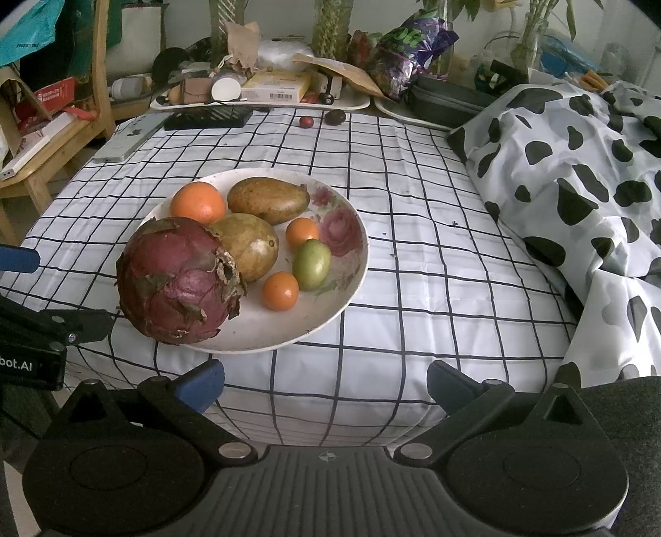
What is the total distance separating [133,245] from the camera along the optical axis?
143mm

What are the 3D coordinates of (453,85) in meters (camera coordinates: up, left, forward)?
(0.375, -0.233, 0.449)

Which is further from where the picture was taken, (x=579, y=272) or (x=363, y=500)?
(x=579, y=272)

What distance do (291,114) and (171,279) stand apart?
0.43 m

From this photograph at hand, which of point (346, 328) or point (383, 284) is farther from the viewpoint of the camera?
point (383, 284)

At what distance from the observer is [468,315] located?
25.2cm

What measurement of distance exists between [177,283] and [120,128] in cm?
56.7

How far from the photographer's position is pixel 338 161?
37.6cm

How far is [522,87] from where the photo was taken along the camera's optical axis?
0.34m

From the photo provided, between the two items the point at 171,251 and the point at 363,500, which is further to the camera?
the point at 171,251

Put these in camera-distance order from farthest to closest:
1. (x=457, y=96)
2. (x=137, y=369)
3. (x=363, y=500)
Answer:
(x=457, y=96), (x=137, y=369), (x=363, y=500)

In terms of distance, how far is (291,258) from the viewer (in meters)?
0.26

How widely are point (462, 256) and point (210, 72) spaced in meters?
0.55

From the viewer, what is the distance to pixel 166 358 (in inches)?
8.23

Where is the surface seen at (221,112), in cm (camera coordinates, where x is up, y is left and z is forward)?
(29.1, 17.6, 43.4)

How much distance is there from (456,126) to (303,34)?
28.81 inches

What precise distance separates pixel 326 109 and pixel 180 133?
0.24 meters

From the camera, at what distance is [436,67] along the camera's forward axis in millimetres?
511

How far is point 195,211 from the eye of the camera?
9.20 inches

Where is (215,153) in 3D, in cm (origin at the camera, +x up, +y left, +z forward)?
(18.1, 15.3, 37.2)

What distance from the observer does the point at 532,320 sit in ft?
0.83

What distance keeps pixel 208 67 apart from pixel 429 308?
2.392ft

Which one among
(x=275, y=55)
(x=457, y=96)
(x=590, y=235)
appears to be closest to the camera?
(x=590, y=235)
